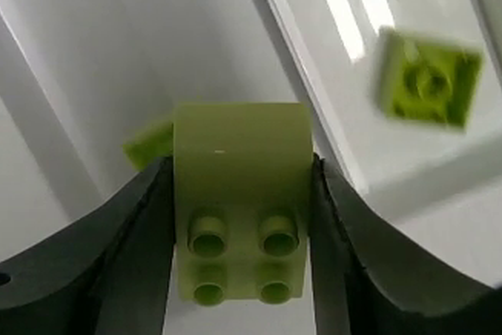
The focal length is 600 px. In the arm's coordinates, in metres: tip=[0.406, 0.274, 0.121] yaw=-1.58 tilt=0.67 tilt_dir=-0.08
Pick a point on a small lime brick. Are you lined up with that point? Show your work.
Small lime brick: at (429, 80)
Where the gripper would land if lowered vertically: (245, 171)
Gap right in the picture ≈ 0.072 m
Gap up in the picture ≈ 0.008 m
Picture right, in the arm's axes = (cos(yaw), sin(yaw)) = (cos(-1.58), sin(-1.58)) = (-0.009, -1.000)
Picture up, in the arm's axes = (-sin(yaw), cos(yaw)) = (1.000, -0.009)
Move = gap right * picture right + gap up * picture up = 0.072 * (-0.009, -1.000) + 0.008 * (1.000, -0.009) = (0.007, -0.072) m
Target = tip + move = (0.406, 0.274) + (0.007, -0.072) = (0.413, 0.202) m
Length of the move = sqrt(0.007^2 + (-0.072)^2) = 0.072 m
Lined up (within 0.02 m)? 0.072 >= 0.02, so no
